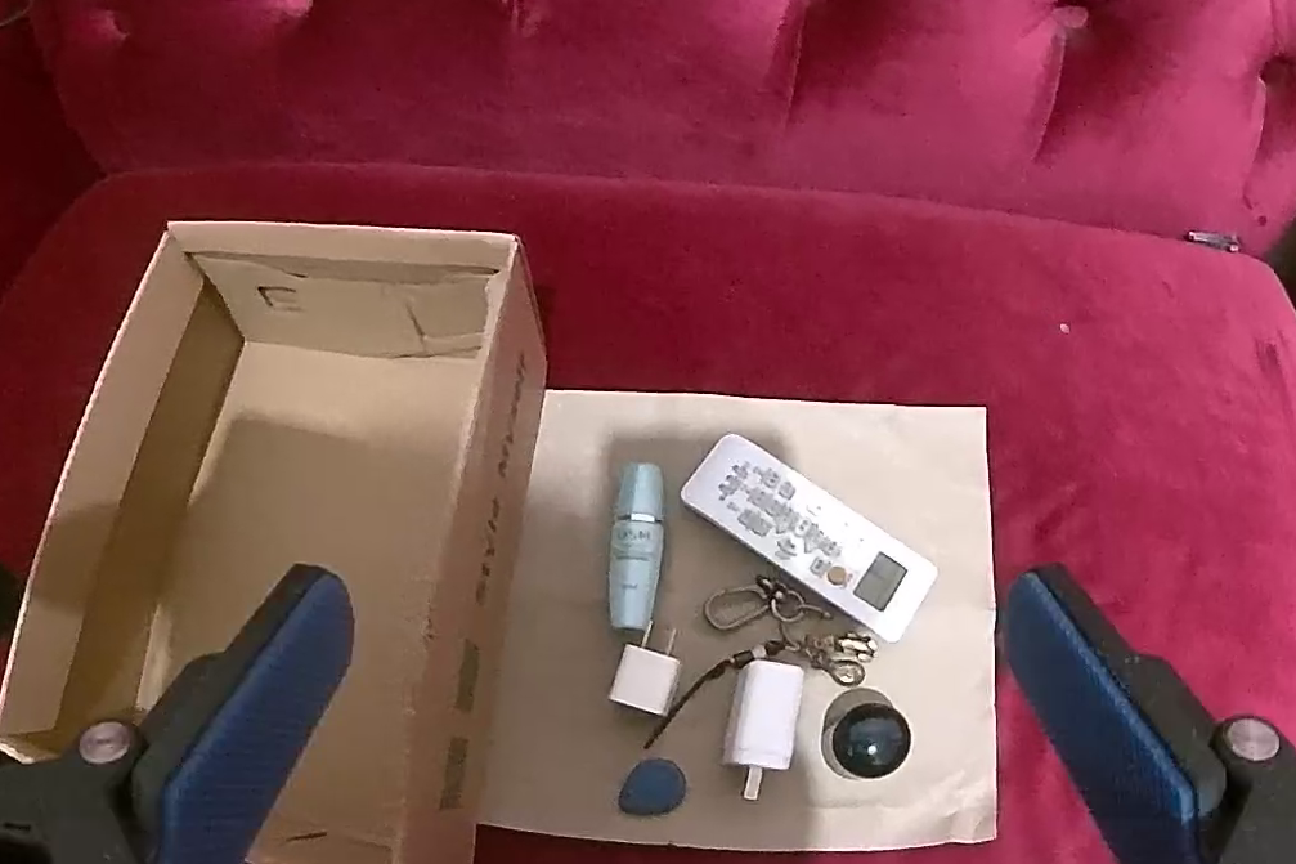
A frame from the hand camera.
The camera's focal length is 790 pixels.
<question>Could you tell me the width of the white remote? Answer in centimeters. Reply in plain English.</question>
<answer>My estimate is 4.7 centimeters.</answer>
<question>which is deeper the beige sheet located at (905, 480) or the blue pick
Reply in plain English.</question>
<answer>The beige sheet lies farther out.</answer>
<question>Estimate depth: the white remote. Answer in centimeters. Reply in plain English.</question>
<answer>The camera is 37.2 centimeters from the white remote.</answer>
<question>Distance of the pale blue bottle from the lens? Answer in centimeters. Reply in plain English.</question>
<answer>Roughly 37.1 centimeters.</answer>
